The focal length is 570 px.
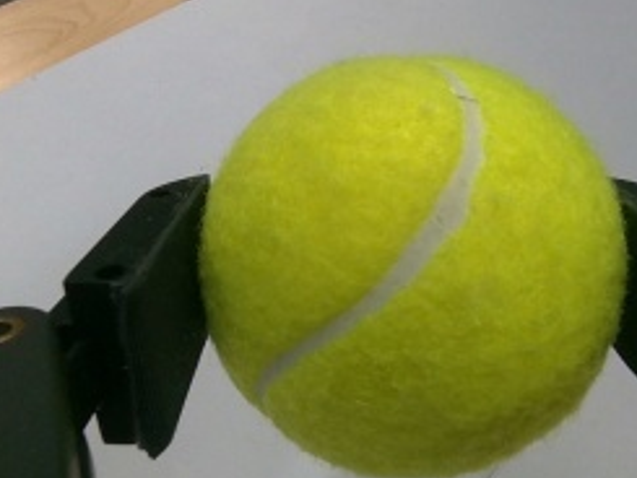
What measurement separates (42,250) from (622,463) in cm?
25.3

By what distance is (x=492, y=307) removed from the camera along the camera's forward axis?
0.071 m

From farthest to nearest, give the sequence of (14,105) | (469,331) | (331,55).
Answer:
(331,55) > (14,105) > (469,331)

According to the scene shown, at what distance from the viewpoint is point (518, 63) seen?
348 millimetres

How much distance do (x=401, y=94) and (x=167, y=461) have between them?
6.63 inches

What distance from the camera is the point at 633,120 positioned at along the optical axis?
32.1 cm

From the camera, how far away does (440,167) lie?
0.241 feet

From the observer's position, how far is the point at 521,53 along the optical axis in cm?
35.4

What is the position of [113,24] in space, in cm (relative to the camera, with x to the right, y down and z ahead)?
(-13.4, -14.1, 38.9)

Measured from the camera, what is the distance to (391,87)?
0.266ft

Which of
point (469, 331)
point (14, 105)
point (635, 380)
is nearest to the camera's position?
point (469, 331)

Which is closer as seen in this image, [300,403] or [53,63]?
[300,403]

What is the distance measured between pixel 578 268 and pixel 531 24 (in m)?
0.351

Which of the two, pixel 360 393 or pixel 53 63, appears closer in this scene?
pixel 360 393

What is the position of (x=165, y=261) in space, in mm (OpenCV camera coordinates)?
(-23, 3, 86)

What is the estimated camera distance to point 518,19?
0.378m

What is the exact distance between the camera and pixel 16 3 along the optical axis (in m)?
0.399

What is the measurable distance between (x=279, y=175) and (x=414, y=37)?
309 millimetres

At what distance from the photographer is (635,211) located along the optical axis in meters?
0.091

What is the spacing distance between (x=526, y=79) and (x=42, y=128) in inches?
10.67

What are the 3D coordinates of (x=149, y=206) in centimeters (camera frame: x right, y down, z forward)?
(-2.8, -0.5, 9.7)

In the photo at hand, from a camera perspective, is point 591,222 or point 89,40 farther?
point 89,40

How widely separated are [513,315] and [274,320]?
0.033 metres
